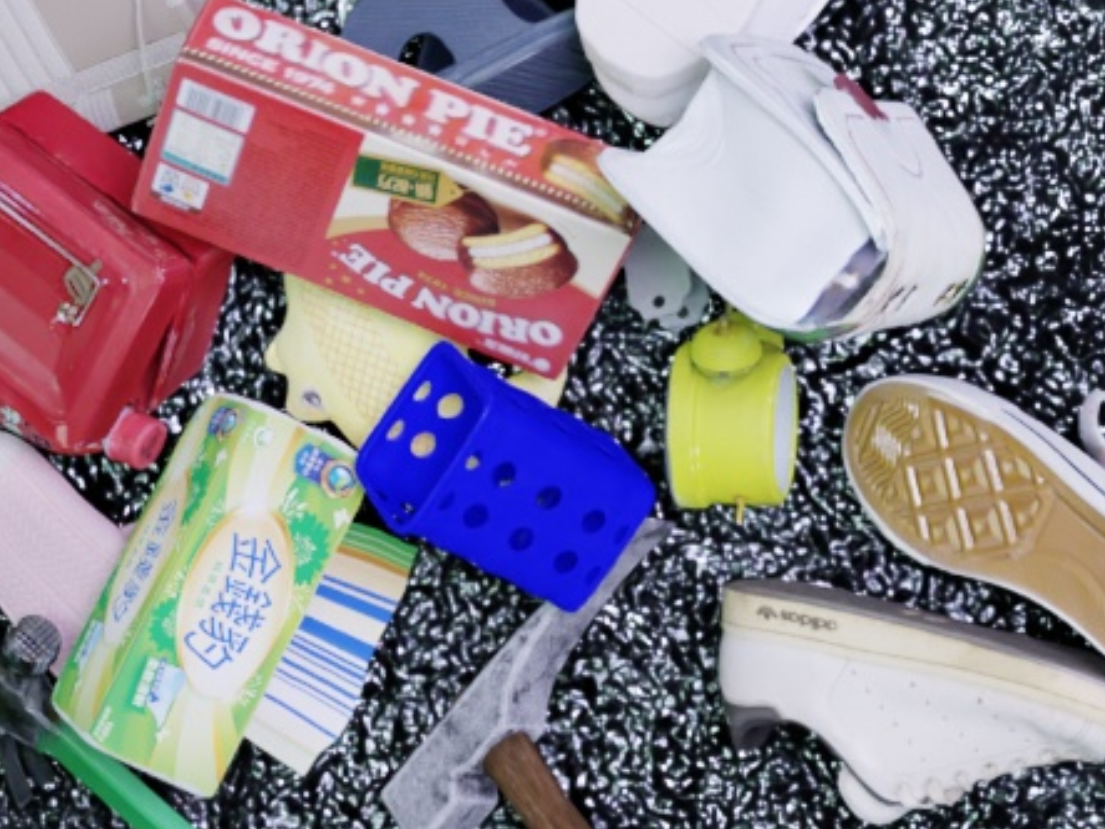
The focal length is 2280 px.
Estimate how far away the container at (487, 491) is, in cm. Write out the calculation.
Endpoints: (381, 415), (621, 554)
Physical size: about 13.9 cm
Size in the image = sqrt((621 - 381)^2 + (554 - 415)^2) = 277 px
Depth = focal length * physical size / size in the image = 2280 * 13.9 / 277 = 114.4 cm
